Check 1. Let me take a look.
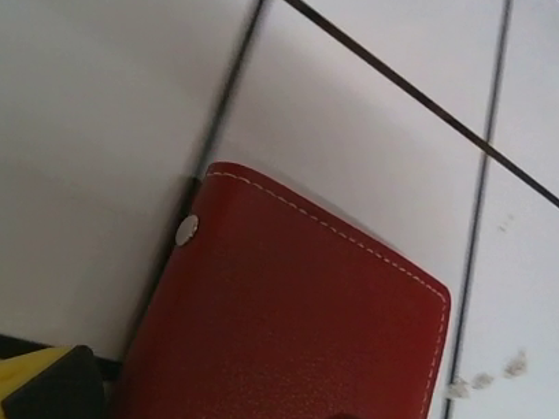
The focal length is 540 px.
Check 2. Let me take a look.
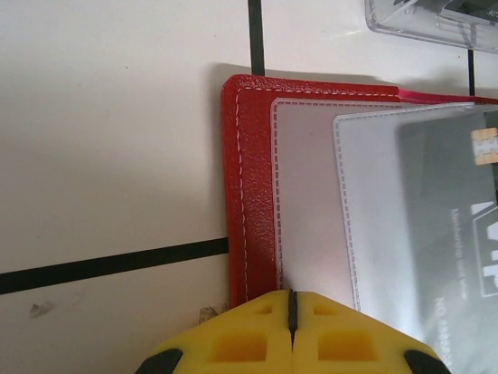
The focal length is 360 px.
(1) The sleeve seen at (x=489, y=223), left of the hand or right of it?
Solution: right
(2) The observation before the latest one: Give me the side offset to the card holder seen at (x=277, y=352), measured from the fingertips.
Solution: left 1.5 cm
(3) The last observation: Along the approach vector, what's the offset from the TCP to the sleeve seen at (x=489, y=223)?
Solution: 2.7 cm
